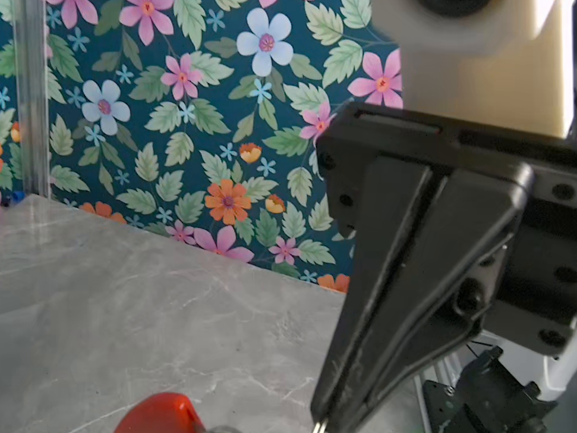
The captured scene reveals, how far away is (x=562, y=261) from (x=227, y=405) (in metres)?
0.422

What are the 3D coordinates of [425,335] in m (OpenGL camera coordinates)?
(0.047, -0.039, -0.142)

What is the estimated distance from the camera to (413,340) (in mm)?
138

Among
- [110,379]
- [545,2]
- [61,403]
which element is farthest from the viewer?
[110,379]

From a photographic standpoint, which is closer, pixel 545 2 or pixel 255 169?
pixel 545 2

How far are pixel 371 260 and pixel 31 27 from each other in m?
0.730

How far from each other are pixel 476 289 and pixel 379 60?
553mm

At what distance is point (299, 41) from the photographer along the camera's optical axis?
24.80 inches

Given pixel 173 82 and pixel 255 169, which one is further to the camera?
pixel 255 169

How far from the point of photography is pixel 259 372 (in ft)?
1.735

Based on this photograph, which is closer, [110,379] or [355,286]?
[355,286]

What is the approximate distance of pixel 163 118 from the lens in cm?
69.8

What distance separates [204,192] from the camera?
75.2 centimetres

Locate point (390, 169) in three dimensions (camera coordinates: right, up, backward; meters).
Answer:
(0.033, 0.014, -0.137)

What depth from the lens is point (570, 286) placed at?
0.469ft

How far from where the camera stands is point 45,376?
1.413ft

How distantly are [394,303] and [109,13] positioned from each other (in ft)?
2.253

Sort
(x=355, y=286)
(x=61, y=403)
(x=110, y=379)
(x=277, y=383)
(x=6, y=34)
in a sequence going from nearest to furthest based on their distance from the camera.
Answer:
(x=355, y=286) < (x=61, y=403) < (x=110, y=379) < (x=277, y=383) < (x=6, y=34)

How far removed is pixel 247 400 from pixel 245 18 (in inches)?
20.31

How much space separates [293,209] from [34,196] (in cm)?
47.2

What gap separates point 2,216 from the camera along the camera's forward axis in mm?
627

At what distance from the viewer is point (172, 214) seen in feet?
2.548

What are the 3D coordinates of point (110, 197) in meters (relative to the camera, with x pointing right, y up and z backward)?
(-0.354, 0.034, -0.770)
